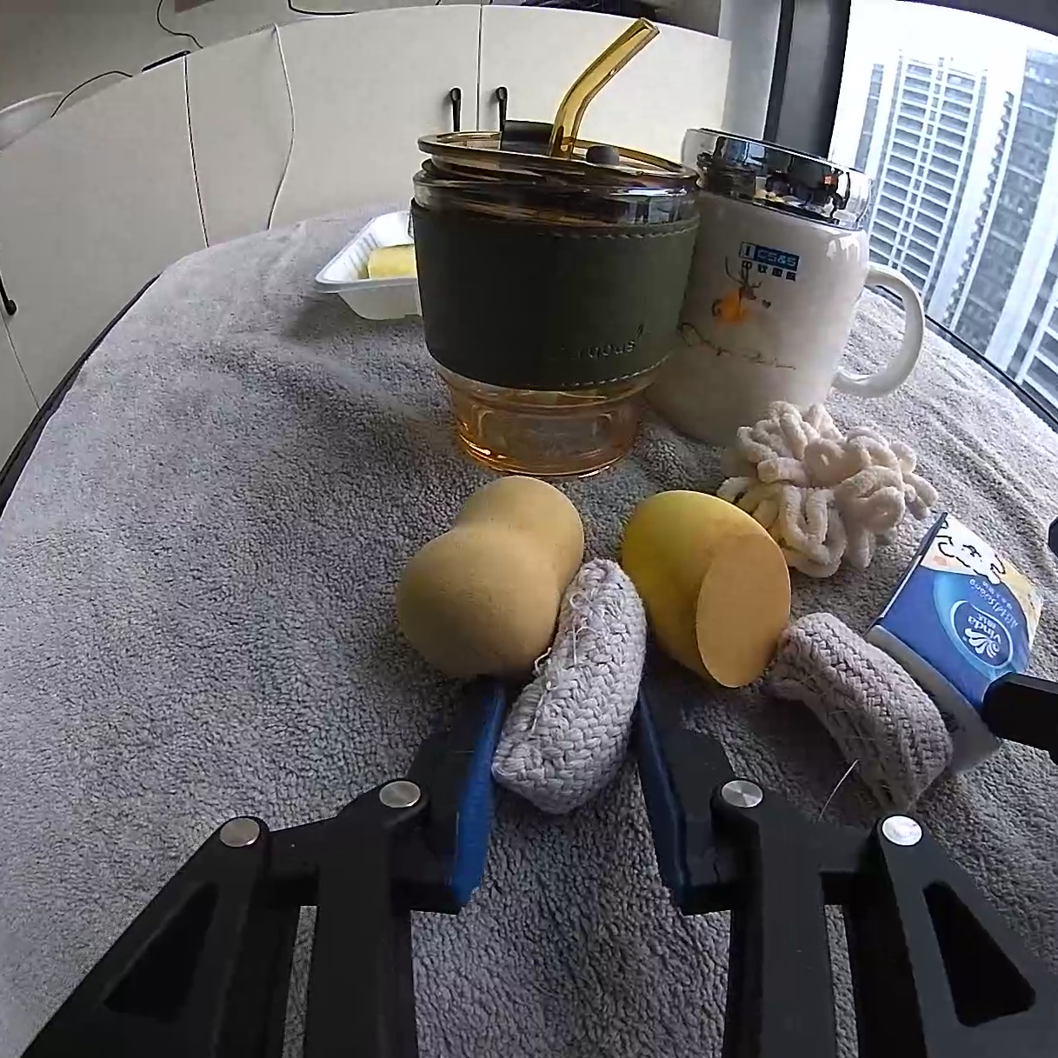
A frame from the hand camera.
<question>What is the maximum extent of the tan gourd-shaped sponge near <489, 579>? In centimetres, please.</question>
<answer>Roughly 5 centimetres.</answer>
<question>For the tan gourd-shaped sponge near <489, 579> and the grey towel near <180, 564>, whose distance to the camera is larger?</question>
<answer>The more distant is the grey towel.</answer>
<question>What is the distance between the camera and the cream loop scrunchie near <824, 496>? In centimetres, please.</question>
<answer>It's roughly 14 centimetres from the lens.</answer>
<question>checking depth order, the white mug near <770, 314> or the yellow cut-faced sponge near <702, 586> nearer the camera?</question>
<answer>The nearer one is the yellow cut-faced sponge.</answer>
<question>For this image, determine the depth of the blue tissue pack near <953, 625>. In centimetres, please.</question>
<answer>12 centimetres, roughly.</answer>
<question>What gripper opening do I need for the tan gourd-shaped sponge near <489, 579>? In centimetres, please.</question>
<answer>roughly 3 centimetres</answer>
